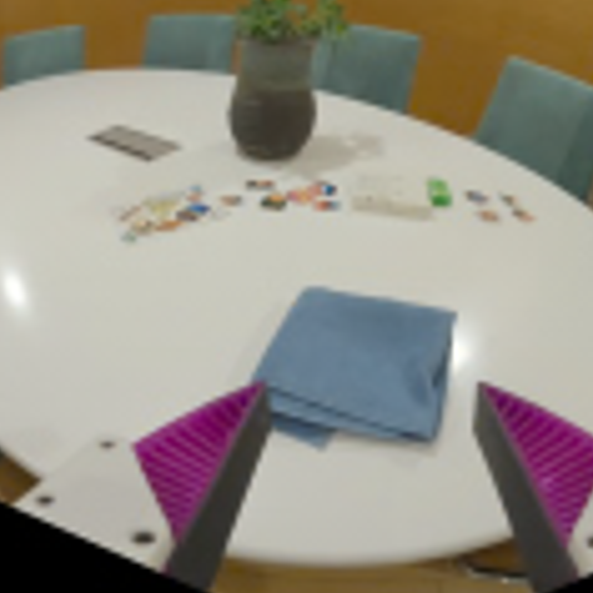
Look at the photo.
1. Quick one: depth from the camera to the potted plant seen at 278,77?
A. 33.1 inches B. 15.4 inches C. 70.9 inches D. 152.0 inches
A.
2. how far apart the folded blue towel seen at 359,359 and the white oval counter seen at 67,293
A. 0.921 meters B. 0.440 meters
B.
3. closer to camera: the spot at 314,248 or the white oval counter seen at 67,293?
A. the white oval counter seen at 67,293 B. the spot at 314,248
A.
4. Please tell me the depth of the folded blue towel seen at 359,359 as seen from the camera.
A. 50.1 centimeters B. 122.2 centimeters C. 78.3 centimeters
A.
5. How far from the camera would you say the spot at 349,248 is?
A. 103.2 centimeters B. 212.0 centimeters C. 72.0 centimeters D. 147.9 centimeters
C.
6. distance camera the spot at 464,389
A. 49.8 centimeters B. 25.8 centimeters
A.
